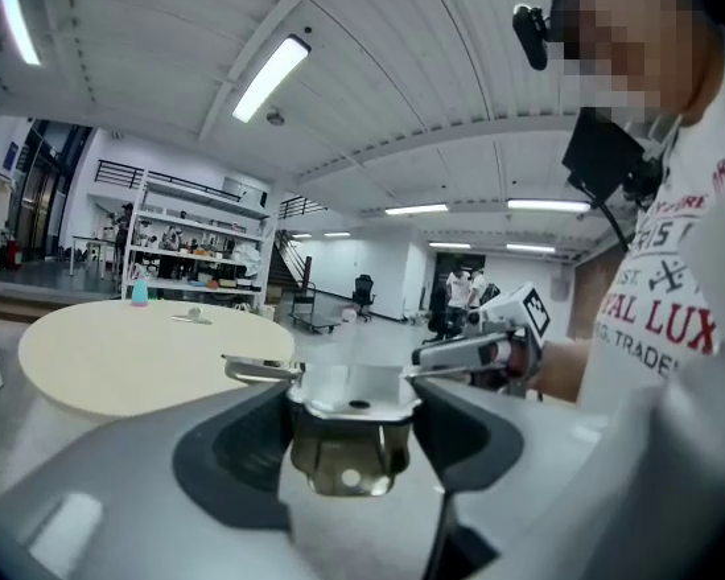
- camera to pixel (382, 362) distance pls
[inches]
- around 113.1 inches
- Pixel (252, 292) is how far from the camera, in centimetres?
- around 271.7 centimetres
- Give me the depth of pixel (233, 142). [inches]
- around 88.2 inches
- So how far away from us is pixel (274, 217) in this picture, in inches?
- around 119.0 inches
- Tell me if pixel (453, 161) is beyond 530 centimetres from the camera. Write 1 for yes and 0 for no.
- 0
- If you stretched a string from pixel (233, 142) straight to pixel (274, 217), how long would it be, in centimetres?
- around 140.2 centimetres
